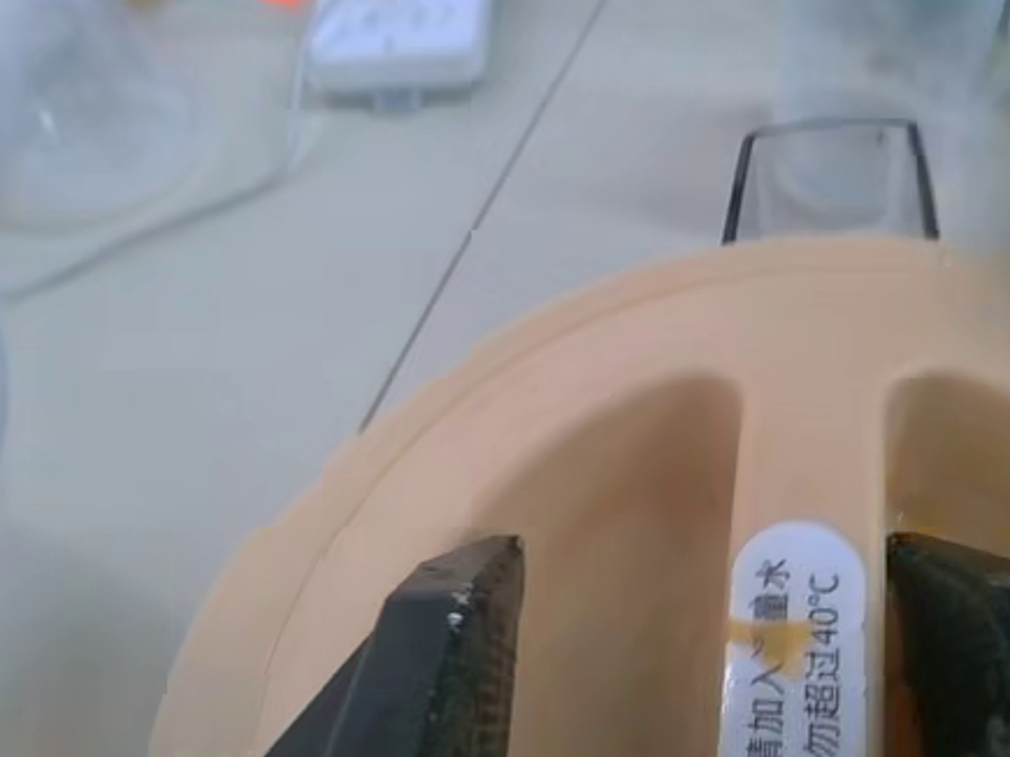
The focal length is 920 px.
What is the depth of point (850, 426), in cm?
10.9
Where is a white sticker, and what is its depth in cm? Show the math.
Location: (788, 734)
Edge pixels: (720, 746), (864, 746)
Size in pixels = 864 - 720 = 144 px
True size ≈ 1.3 cm
Distance = focal length · true size / size in pixels = 920 · 1.3 / 144 = 8.3 cm
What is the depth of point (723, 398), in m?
0.115
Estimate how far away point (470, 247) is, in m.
0.371
